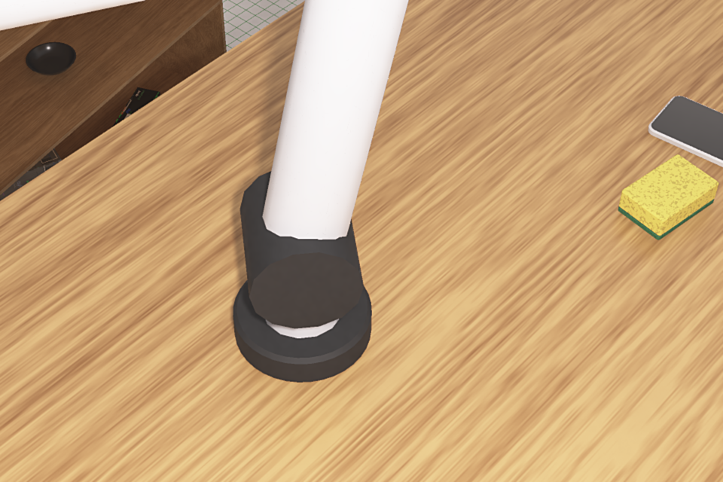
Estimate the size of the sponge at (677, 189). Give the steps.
Real span ≈ 9.2 cm
Edge pixels: (632, 221), (703, 172)
Span in the image = √((703 - 632)² + (221 - 172)²) = 86 px
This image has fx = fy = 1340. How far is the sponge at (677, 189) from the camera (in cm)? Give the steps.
Depth = focal length · real span / span in the image = 1340 · 9.2 / 86 = 143.3 cm
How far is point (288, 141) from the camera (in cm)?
107.1
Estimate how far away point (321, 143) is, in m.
1.05
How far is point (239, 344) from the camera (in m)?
1.24
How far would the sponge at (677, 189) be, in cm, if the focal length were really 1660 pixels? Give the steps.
Depth = focal length · real span / span in the image = 1660 · 9.2 / 86 = 177.6 cm
